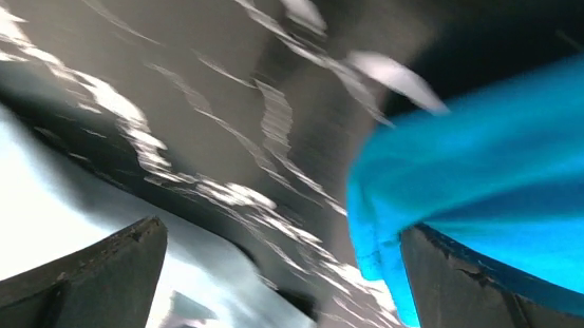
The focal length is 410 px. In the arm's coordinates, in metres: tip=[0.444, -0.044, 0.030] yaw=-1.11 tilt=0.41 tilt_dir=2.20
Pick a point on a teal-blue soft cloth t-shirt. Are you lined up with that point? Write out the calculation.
Teal-blue soft cloth t-shirt: at (515, 174)
Going straight down, the gripper lands at: (304, 182)
Error right in the image ≈ 0.061 m
Error up in the image ≈ 0.042 m
Image right, in the arm's axes = (cos(yaw), sin(yaw)) = (cos(-1.11), sin(-1.11)) = (0.445, -0.896)
Image up, in the arm's axes = (-sin(yaw), cos(yaw)) = (0.896, 0.445)
Move = error right × image right + error up × image up = 0.061 × (0.445, -0.896) + 0.042 × (0.896, 0.445) = (0.065, -0.036) m
Target = tip + move = (0.444, -0.044) + (0.065, -0.036) = (0.509, -0.080) m
Length of the move = √(0.065² + (-0.036)²) = 0.074 m
Lined up (within 0.02 m)? 0.074 ≥ 0.02, so no
